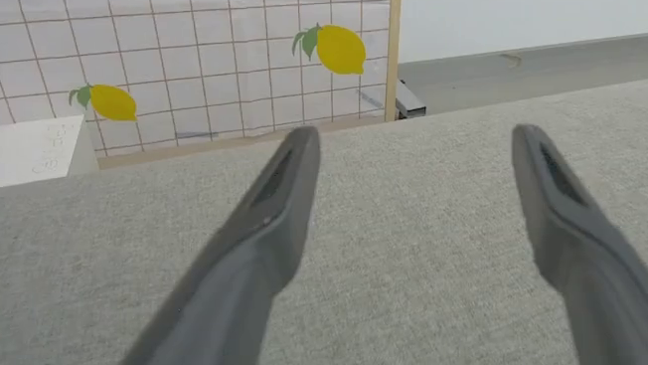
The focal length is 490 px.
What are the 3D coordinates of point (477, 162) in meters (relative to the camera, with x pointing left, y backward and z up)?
(-0.083, -0.259, 0.011)

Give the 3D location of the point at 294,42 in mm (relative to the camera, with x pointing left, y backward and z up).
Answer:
(46, -740, 216)

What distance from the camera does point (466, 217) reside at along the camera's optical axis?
220 millimetres

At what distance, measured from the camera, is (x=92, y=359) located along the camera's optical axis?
174mm

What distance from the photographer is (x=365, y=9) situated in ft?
2.408

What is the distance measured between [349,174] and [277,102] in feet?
1.858

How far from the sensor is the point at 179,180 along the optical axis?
0.857 ft

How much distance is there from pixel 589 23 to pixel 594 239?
1.244m

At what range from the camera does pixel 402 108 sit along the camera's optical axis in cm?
88.4

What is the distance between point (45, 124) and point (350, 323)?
0.678 m

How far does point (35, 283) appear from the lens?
0.203m

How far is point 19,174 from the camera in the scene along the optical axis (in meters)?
0.625

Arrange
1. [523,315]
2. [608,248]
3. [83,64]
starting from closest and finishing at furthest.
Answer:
[608,248]
[523,315]
[83,64]

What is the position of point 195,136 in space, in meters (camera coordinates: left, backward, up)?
(0.201, -0.800, 0.075)

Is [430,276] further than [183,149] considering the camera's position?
No

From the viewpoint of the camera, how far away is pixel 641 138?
0.273 metres

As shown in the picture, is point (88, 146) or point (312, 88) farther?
point (312, 88)

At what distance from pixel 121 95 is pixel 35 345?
609 millimetres

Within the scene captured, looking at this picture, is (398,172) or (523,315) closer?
(523,315)

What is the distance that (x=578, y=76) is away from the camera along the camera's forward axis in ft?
3.731

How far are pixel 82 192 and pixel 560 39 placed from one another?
1143mm

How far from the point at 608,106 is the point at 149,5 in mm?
585

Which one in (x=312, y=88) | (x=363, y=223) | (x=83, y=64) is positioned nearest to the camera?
(x=363, y=223)
